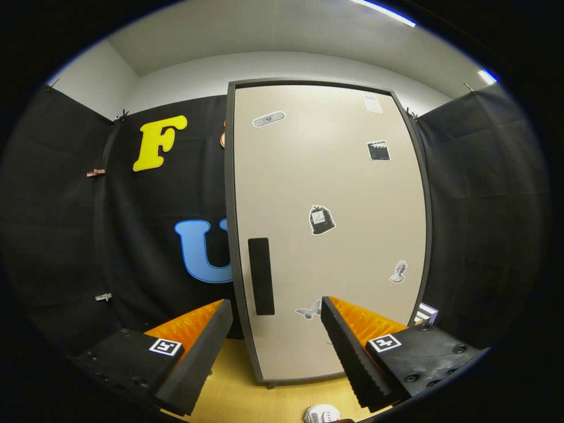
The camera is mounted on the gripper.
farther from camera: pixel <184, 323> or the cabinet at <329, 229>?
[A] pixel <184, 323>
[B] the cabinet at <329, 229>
B
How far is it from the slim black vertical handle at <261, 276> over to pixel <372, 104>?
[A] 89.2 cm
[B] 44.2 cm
B
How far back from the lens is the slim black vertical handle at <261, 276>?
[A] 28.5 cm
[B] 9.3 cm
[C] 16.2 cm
A
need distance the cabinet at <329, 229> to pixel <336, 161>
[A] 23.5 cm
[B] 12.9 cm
B
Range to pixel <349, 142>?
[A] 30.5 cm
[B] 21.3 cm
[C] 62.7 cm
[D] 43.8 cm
A
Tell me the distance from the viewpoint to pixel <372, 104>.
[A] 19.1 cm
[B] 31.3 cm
B
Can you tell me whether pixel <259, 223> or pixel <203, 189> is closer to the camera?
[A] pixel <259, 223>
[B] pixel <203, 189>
A
